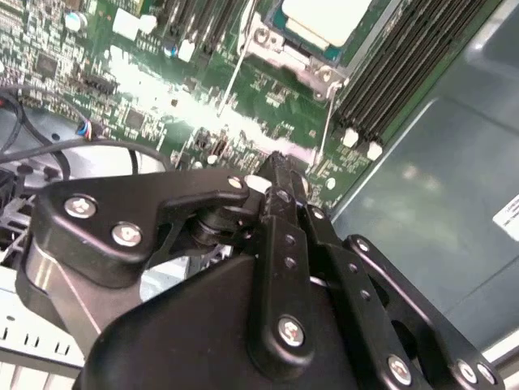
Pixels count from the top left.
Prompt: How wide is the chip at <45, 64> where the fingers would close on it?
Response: I'd say 0.5 in.

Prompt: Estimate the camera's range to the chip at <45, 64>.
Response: The chip at <45, 64> sits about 7.7 in away.

